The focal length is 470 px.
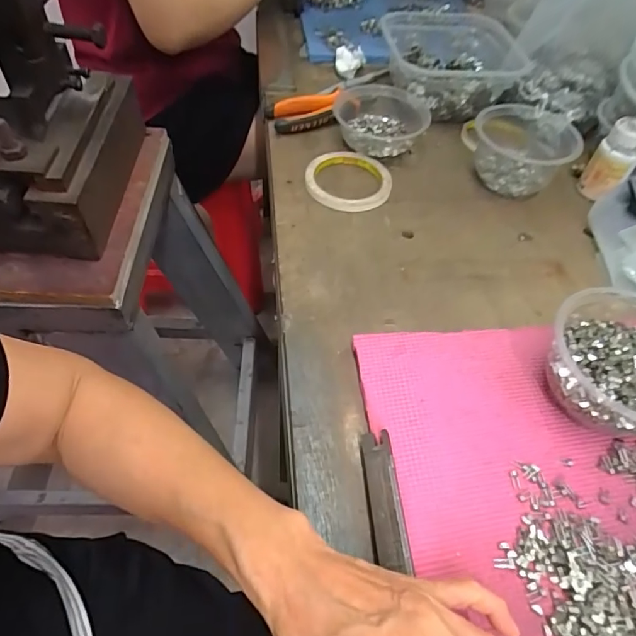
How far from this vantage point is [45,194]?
43.6 centimetres

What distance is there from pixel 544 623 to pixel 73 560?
37.8 centimetres

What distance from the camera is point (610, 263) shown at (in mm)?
487

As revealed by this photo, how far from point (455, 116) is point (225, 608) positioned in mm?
633

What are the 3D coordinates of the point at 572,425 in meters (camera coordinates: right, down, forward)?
(0.197, 0.084, 0.365)

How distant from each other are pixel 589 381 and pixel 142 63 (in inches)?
33.05

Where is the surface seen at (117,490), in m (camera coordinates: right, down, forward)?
(-0.131, 0.113, 0.307)

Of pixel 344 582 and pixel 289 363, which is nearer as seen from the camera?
pixel 344 582

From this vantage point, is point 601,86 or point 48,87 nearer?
point 48,87

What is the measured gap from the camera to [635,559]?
30.6 centimetres

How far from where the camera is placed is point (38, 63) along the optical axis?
430 millimetres

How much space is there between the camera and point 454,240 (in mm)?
502

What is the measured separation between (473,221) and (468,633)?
1.314 ft

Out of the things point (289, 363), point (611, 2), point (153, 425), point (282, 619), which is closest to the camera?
point (282, 619)

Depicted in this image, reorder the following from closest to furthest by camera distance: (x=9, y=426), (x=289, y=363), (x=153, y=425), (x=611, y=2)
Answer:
(x=9, y=426) < (x=153, y=425) < (x=289, y=363) < (x=611, y=2)

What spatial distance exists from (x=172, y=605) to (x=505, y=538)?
0.30m

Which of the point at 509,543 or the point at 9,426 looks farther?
the point at 509,543

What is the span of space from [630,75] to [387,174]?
0.29m

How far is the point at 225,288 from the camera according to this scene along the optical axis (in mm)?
855

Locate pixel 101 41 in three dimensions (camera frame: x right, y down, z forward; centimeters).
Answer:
(-19.5, -24.9, 42.5)

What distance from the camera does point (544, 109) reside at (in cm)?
60.6

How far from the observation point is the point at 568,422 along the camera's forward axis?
14.45 inches

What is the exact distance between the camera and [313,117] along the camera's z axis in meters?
0.59
